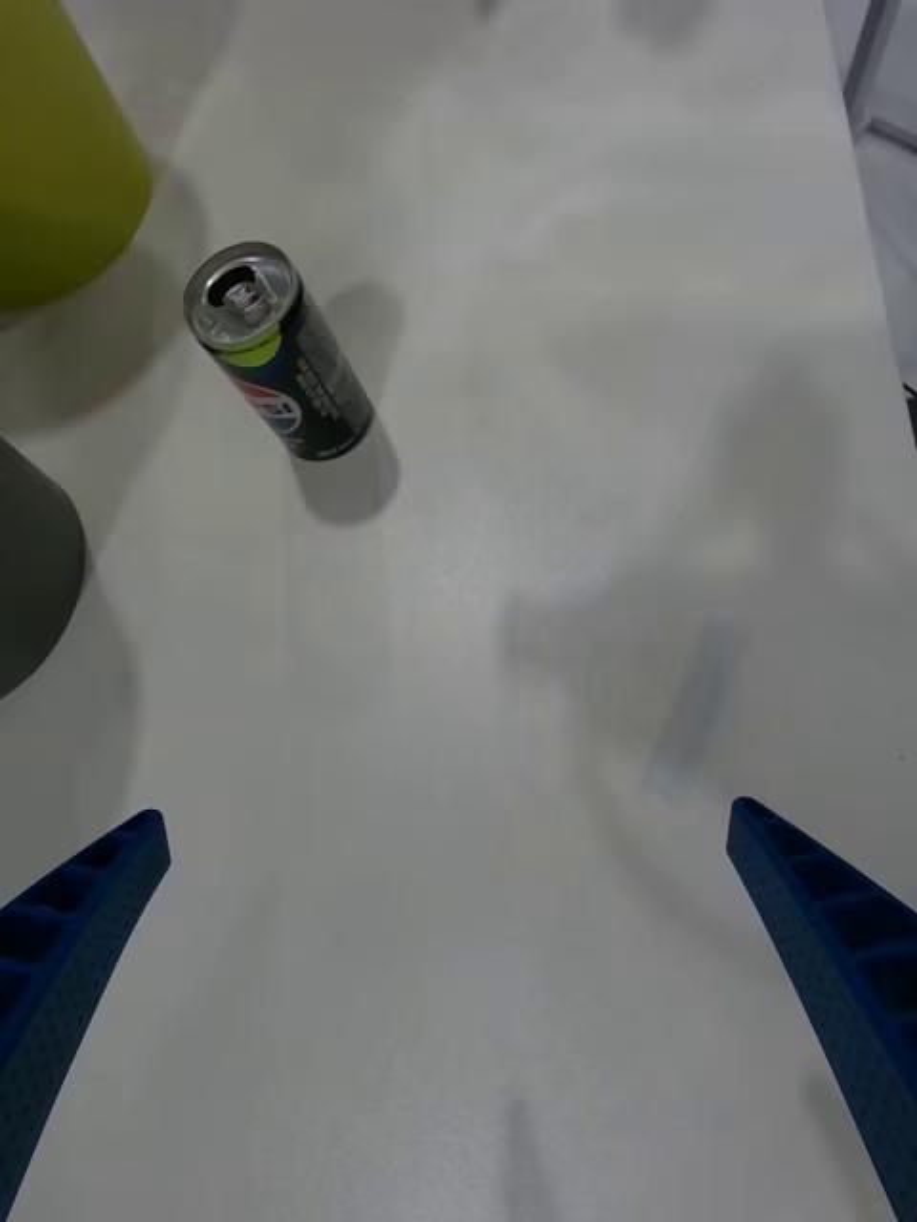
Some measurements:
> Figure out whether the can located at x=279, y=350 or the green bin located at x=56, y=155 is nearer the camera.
The can.
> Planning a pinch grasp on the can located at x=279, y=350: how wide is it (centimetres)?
4.9 centimetres.
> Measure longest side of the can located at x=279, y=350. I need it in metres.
0.110 metres.
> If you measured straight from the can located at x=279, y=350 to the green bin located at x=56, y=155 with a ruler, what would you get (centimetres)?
22.7 centimetres.
